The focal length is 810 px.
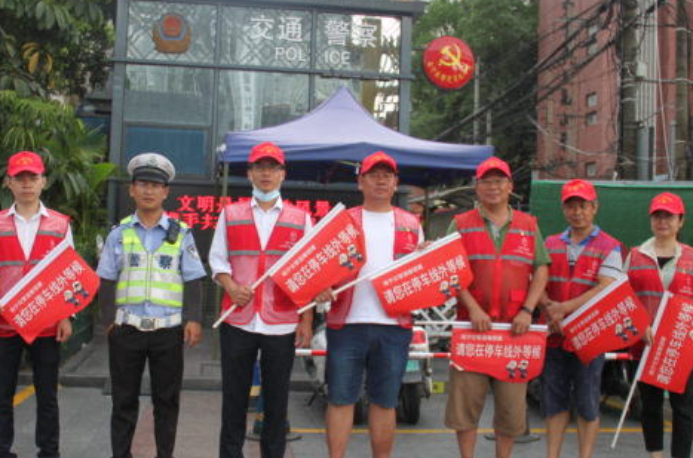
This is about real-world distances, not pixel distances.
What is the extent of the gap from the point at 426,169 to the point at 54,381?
649 cm

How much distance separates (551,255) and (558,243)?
0.30ft

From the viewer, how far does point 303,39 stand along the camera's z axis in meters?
12.3

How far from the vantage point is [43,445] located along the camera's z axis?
457 centimetres

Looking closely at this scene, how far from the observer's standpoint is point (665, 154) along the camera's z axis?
33183 mm

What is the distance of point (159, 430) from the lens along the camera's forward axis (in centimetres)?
451

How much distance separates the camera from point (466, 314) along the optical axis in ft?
15.7

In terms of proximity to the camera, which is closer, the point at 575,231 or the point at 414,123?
the point at 575,231

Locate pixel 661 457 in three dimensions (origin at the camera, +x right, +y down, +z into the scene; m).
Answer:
(1.95, 1.43, 5.14)

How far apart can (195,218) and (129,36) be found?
9.50 feet

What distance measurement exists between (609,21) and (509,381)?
13.0 m

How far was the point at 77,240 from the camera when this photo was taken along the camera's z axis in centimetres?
1020

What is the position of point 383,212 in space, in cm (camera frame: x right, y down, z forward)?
(21, -10, 475)

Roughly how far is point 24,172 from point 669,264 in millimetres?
3918

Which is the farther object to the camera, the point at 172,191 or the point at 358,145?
the point at 172,191

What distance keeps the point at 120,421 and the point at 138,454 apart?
2.97ft

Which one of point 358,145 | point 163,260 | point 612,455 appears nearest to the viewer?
point 163,260

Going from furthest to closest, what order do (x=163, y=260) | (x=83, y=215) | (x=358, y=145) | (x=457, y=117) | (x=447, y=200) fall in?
(x=457, y=117) > (x=447, y=200) > (x=83, y=215) > (x=358, y=145) > (x=163, y=260)

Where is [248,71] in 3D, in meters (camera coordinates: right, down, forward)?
(-1.47, -2.36, 12.09)

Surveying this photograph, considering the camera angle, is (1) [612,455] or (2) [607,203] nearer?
(1) [612,455]

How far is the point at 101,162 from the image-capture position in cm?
1161

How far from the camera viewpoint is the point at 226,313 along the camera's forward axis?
14.6ft

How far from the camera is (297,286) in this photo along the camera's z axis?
14.2ft
